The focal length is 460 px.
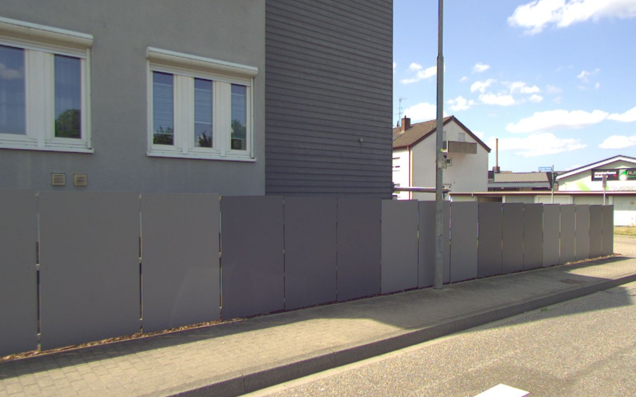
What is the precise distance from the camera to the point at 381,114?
11.2m

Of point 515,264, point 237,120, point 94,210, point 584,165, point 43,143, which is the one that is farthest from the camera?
point 584,165

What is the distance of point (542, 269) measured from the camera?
396 inches

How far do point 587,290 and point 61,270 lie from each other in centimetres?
825

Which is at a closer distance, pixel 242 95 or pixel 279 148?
pixel 242 95

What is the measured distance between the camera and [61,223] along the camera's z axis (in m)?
4.34

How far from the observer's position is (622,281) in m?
9.36

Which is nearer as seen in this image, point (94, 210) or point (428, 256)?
point (94, 210)

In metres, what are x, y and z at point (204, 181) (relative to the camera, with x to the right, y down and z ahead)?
(-1.75, -0.25, 7.21)

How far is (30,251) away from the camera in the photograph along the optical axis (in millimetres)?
4178

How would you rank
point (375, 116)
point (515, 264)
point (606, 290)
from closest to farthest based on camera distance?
1. point (606, 290)
2. point (515, 264)
3. point (375, 116)

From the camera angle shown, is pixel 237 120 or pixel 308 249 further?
pixel 237 120

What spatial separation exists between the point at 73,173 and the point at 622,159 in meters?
52.6

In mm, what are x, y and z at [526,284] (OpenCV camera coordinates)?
(3729, 1484, 8229)

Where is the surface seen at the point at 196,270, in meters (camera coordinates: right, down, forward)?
(-1.34, 0.77, 5.15)

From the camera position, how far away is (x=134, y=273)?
4731mm

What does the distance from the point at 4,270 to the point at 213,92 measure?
4.10 m

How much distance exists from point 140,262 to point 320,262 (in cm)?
241

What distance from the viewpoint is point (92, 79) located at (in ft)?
20.4

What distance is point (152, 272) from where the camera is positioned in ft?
15.9

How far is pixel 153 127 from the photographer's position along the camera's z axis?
6.83m

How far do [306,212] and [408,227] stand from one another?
2099 mm

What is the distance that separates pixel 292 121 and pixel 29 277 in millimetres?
6248
